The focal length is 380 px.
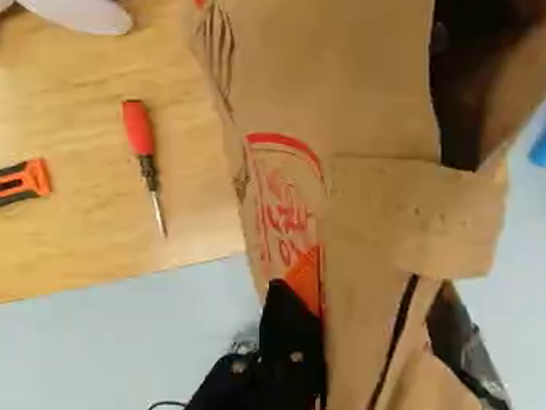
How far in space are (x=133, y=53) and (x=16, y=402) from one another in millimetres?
1370

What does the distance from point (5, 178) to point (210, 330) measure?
0.869 m

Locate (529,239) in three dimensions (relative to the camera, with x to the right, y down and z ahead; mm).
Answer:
(805, 110, 1105)

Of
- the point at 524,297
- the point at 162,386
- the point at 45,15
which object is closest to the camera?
the point at 45,15

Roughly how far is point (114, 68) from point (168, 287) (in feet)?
2.907

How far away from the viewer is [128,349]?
50.74 inches

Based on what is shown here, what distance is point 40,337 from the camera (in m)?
1.320

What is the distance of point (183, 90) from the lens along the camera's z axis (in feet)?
1.599

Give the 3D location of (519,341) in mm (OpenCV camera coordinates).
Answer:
(788, 441, 1125)

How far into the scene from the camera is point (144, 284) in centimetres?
126.0

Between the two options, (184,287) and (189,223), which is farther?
(184,287)

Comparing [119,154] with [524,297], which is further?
[524,297]

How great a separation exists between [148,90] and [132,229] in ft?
0.576

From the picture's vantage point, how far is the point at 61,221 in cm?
52.2

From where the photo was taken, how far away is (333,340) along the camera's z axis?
12.6 cm

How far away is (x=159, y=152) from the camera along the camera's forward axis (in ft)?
1.633

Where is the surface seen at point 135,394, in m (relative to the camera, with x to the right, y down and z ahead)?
(-0.440, 0.617, 1.298)

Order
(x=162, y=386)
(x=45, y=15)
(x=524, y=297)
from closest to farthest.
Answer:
1. (x=45, y=15)
2. (x=524, y=297)
3. (x=162, y=386)

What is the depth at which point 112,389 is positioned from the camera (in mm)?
1306

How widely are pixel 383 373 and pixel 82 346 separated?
1413 mm

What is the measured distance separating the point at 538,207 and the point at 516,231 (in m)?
0.103

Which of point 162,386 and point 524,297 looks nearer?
point 524,297

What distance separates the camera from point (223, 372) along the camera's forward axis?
5.04 inches
